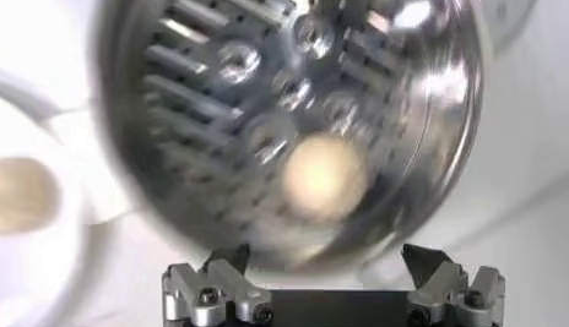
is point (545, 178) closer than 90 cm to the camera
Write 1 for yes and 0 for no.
1
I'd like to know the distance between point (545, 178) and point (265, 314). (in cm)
63 cm
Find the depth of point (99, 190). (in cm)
47 cm
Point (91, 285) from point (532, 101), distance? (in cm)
67 cm
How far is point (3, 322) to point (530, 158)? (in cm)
74 cm
